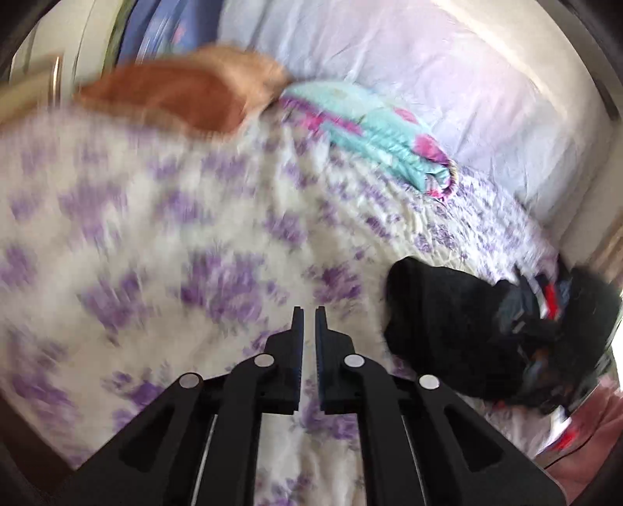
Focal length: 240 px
For this image, determine the depth of pixel <382, 354>. Measure in cm.
16.9 centimetres
How far is pixel <215, 79> from where the picture was taken? Measure in cm.
28.8 centimetres
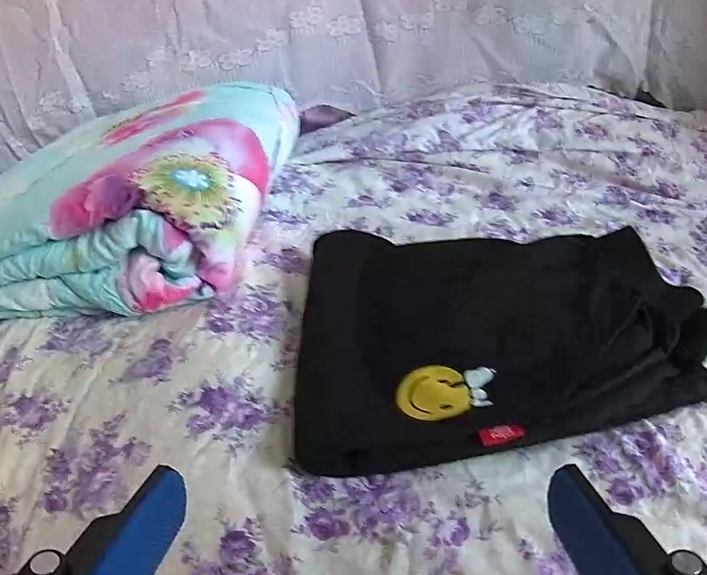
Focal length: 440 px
For this image, determine the depth of pixel <640, 34>. Measure in cm.
52.7 centimetres
How far is pixel <65, 112> from where the picture was taken? Measure in cm.
61.2 centimetres
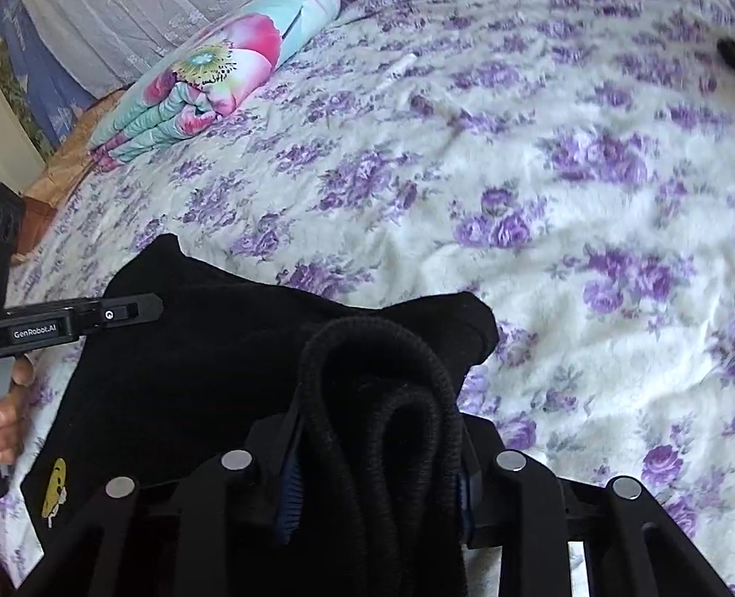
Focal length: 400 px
For this image, determine the depth of pixel <435, 436>. Measure in cm.
8.8 centimetres
How far is pixel <81, 196> from where the picture was taken? Measure in cm.
56.4 centimetres
